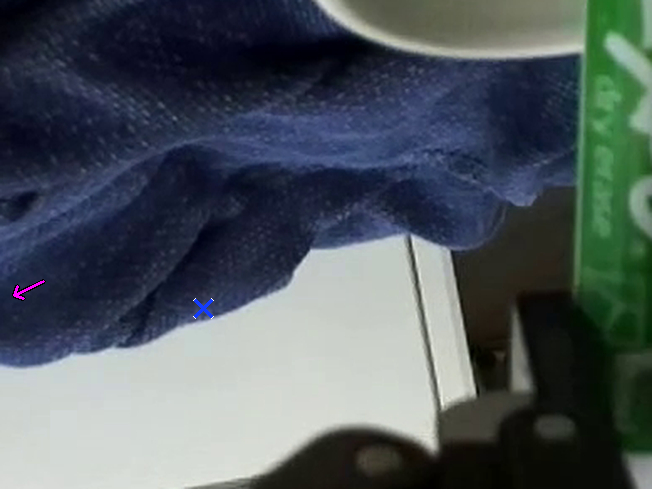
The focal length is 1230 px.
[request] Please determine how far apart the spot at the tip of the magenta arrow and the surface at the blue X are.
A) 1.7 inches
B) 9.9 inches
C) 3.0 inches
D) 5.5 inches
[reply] C) 3.0 inches
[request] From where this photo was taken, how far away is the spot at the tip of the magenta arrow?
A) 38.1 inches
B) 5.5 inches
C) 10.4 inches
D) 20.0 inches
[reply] D) 20.0 inches
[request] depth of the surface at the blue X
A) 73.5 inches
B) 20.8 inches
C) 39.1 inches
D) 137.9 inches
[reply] B) 20.8 inches
